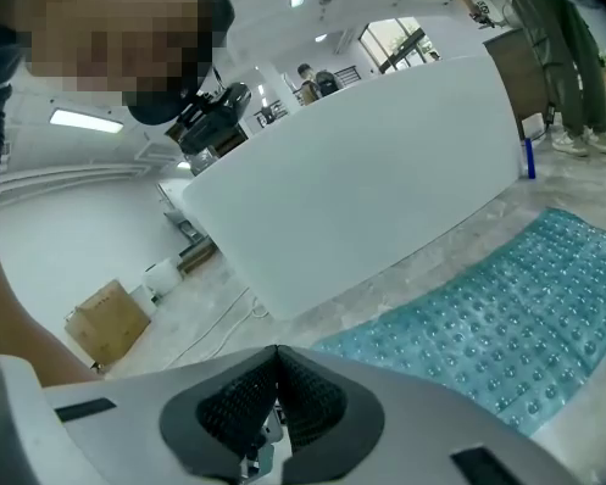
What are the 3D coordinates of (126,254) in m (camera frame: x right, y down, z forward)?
(-3.089, 0.145, 2.365)

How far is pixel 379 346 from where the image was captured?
0.391m

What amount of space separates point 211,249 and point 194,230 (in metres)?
1.599

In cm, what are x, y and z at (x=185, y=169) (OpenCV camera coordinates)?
(-405.8, -266.6, 553.8)

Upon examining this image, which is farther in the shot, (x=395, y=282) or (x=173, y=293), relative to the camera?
(x=173, y=293)

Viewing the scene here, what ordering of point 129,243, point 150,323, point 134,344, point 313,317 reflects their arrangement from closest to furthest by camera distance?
point 313,317 < point 134,344 < point 150,323 < point 129,243

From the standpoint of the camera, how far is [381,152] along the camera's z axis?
503 millimetres

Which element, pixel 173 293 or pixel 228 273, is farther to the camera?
pixel 173 293

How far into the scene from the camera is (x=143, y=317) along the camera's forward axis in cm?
149.6

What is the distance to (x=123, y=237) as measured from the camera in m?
2.450

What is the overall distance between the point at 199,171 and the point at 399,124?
385.4cm

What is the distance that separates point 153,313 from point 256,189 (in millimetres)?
2545

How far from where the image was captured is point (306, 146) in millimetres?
475

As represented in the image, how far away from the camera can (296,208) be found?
0.526 m

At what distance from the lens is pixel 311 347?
1.581ft

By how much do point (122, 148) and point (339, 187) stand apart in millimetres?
4511

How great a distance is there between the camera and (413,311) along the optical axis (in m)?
0.429
